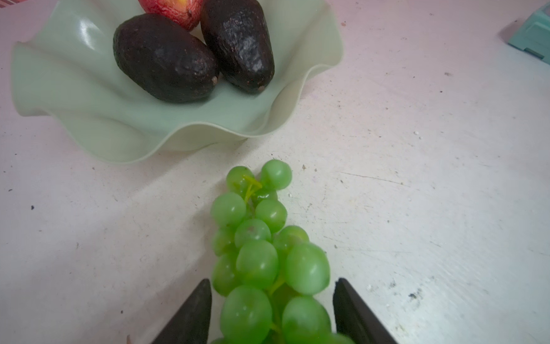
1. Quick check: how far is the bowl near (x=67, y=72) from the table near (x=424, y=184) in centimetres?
27.7
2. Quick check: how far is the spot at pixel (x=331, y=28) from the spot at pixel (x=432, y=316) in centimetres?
18.8
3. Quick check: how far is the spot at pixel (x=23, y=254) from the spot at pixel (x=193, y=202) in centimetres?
11.1
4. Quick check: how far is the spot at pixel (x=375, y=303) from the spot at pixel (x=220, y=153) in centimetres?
14.4
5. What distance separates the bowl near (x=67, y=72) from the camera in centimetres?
15.2
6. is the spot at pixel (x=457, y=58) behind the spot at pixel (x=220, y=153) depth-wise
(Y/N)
Y
